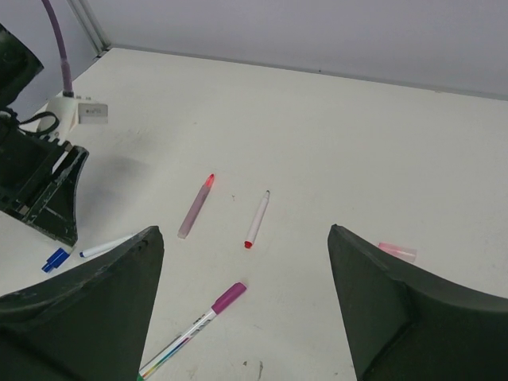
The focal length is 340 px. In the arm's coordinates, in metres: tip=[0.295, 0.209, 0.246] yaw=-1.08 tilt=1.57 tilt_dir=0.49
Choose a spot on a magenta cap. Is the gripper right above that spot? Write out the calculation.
Magenta cap: pixel (238, 289)
Going straight down, the gripper lands at: (290, 363)
Error right in the picture ≈ -0.052 m
Error up in the picture ≈ 0.075 m
Picture right, in the arm's axes = (cos(yaw), sin(yaw)) = (cos(-1.08), sin(-1.08)) = (0.471, -0.882)
Picture up, in the arm's axes = (-sin(yaw), cos(yaw)) = (0.882, 0.471)
Move = error right × picture right + error up × picture up = -0.052 × (0.471, -0.882) + 0.075 × (0.882, 0.471) = (0.042, 0.081) m
Target = tip + move = (0.295, 0.209) + (0.042, 0.081) = (0.337, 0.290) m
Distance to move = √(0.042² + 0.081²) = 0.091 m
Lined up (within 0.02 m)? 0.091 ≥ 0.02, so no
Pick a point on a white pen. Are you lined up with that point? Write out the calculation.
White pen: pixel (252, 234)
Going straight down, the gripper lands at: (290, 363)
Error right in the picture ≈ -0.035 m
Error up in the picture ≈ 0.145 m
Picture right, in the arm's axes = (cos(yaw), sin(yaw)) = (cos(-1.08), sin(-1.08)) = (0.471, -0.882)
Picture up, in the arm's axes = (-sin(yaw), cos(yaw)) = (0.882, 0.471)
Move = error right × picture right + error up × picture up = -0.035 × (0.471, -0.882) + 0.145 × (0.882, 0.471) = (0.111, 0.099) m
Target = tip + move = (0.295, 0.209) + (0.111, 0.099) = (0.406, 0.308) m
Distance to move = √(0.111² + 0.099²) = 0.149 m
Lined up (within 0.02 m)? 0.149 ≥ 0.02, so no
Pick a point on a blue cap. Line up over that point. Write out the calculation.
Blue cap: pixel (60, 255)
Going straight down, the gripper lands at: (290, 363)
Error right in the picture ≈ -0.286 m
Error up in the picture ≈ 0.136 m
Picture right, in the arm's axes = (cos(yaw), sin(yaw)) = (cos(-1.08), sin(-1.08)) = (0.471, -0.882)
Picture up, in the arm's axes = (-sin(yaw), cos(yaw)) = (0.882, 0.471)
Move = error right × picture right + error up × picture up = -0.286 × (0.471, -0.882) + 0.136 × (0.882, 0.471) = (-0.015, 0.316) m
Target = tip + move = (0.295, 0.209) + (-0.015, 0.316) = (0.280, 0.525) m
Distance to move = √((-0.015)² + 0.316²) = 0.316 m
Lined up already (within 0.02 m)? 0.316 ≥ 0.02, so no
